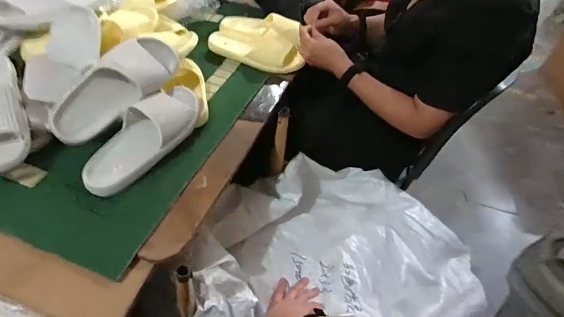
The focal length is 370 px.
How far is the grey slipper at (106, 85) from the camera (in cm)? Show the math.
Edges: (52, 132), (169, 45)
Real span across the line of sight: about 27.3 cm
Apparent span = sqrt((169 - 52)^2 + (132 - 45)^2) = 146 px
Distance = focal length * real span / apparent span = 370 * 27.3 / 146 = 69.2 cm
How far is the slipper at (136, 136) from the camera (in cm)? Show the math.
Edges: (83, 185), (193, 92)
Real span across the line of sight: about 25.8 cm
Apparent span = sqrt((193 - 83)^2 + (185 - 92)^2) = 144 px
Distance = focal length * real span / apparent span = 370 * 25.8 / 144 = 66.3 cm
